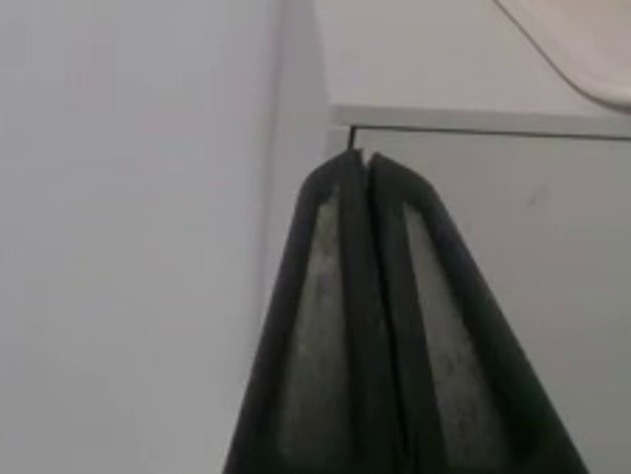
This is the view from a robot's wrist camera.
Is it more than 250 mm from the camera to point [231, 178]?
yes
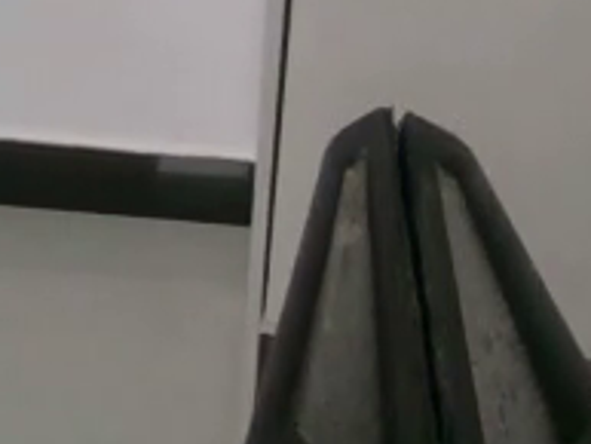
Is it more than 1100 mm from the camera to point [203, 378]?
no
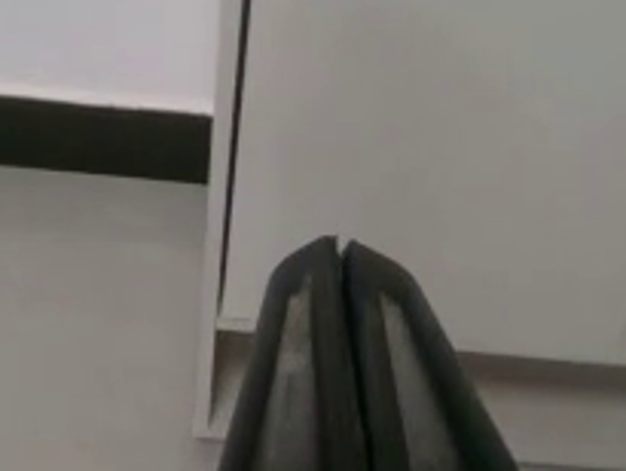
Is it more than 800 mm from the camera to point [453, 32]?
no
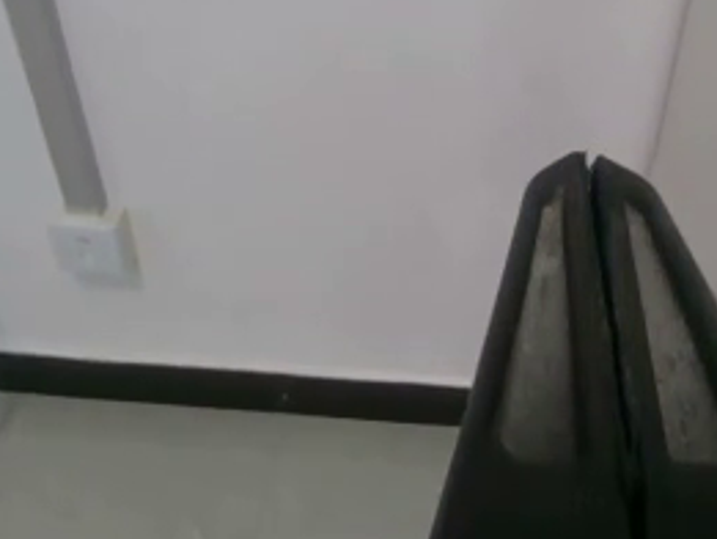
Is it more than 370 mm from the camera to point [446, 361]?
yes
